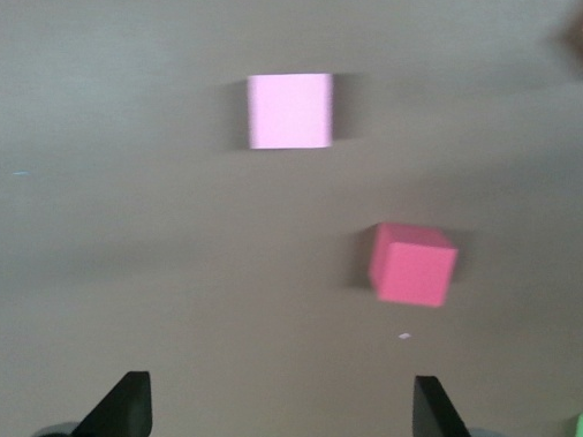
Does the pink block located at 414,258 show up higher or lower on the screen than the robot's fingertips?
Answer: In the picture, the pink block located at 414,258 appears higher than the robot's fingertips.
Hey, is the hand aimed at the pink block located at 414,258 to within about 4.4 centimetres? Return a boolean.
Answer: false
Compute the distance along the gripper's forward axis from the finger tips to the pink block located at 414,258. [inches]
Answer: It's 9.9 inches.
